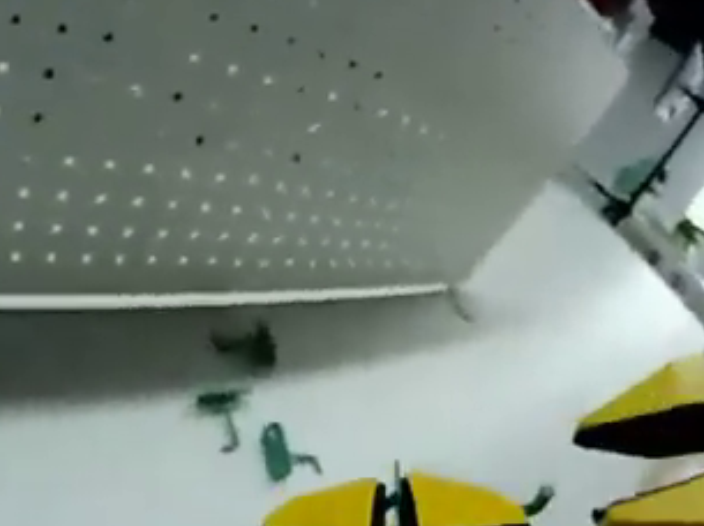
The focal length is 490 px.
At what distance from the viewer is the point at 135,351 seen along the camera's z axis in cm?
33.2

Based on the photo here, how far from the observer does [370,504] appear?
0.094 meters

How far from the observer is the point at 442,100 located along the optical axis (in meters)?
0.370

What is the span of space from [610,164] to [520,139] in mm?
4666

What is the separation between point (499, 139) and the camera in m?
0.452

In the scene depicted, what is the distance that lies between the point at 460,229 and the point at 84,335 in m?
0.402

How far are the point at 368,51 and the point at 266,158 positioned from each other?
98 mm

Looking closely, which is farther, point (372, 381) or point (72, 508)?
point (372, 381)

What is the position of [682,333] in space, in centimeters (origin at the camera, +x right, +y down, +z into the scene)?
(103.1, 23.0, 128.1)

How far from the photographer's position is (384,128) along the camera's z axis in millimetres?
362

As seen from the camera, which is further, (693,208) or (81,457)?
(693,208)

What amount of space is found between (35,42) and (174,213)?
6.11 inches

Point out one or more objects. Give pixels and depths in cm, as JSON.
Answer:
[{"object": "large white perforated mounting plate", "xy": [146, 77], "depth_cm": 23.6}]

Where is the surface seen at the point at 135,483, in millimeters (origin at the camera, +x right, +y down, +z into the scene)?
(-134, 135, 259)

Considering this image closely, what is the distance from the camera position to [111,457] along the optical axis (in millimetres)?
263

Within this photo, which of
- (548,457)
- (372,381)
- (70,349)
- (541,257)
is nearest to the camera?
(70,349)

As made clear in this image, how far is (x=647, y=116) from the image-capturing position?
13.642ft

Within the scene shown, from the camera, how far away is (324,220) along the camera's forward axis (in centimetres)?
41.1
